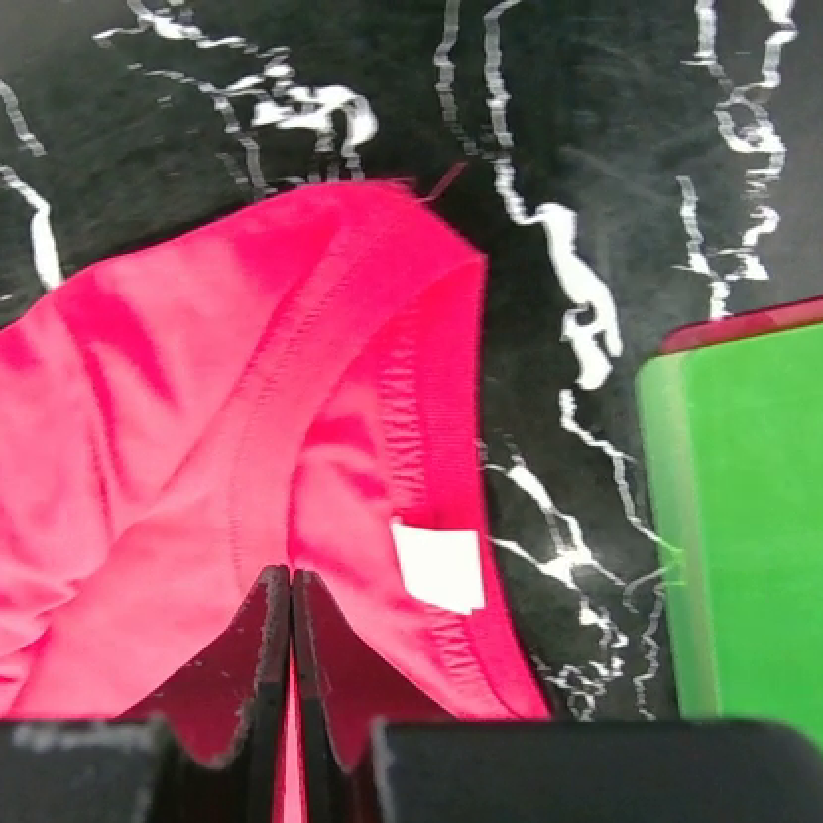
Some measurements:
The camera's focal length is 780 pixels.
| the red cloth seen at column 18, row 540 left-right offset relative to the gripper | 9 centimeters left |
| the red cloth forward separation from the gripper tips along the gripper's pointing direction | 7 centimeters |
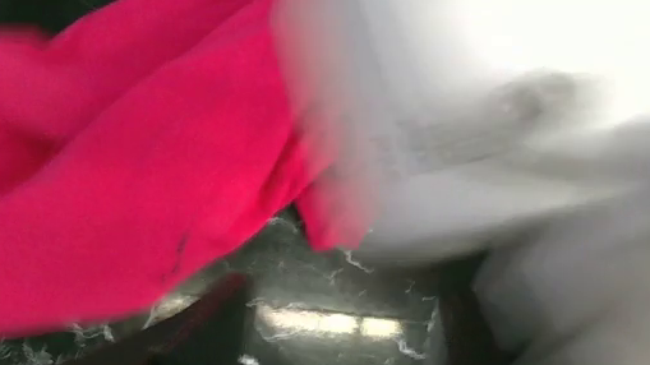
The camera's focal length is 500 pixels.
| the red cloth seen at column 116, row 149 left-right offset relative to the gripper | 12 centimeters left |
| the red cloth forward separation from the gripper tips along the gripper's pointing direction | 11 centimeters |
